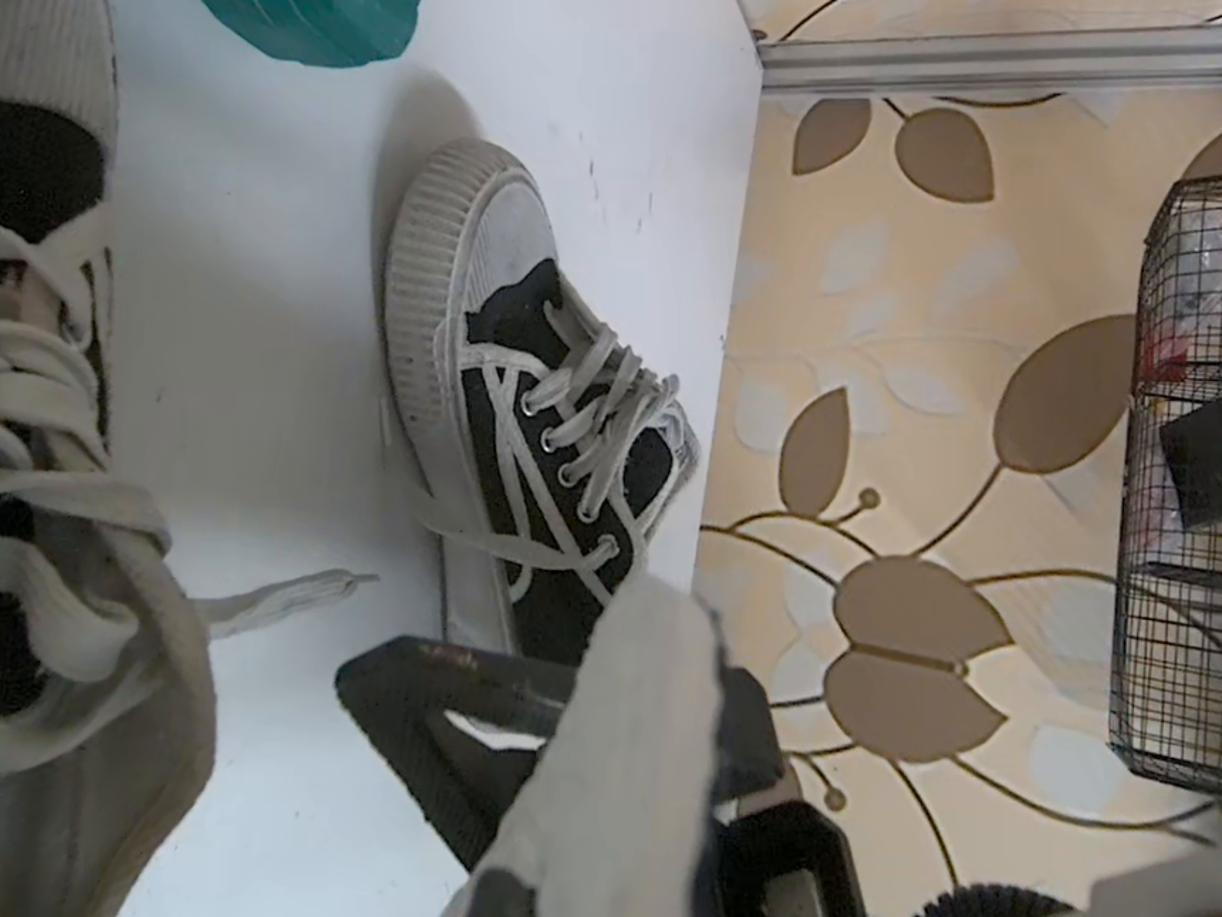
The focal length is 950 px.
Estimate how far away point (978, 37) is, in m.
0.781
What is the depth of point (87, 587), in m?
0.158
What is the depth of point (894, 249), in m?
0.832
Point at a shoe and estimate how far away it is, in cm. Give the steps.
Pixel: (552, 438)
Edges: (405, 430), (647, 369)
Size in pixels = √((647 − 405)² + (430 − 369)²) = 250 px
Actual size ≈ 9.9 cm
Distance = focal length × actual size / size in pixels = 950 × 9.9 / 250 = 37.6 cm
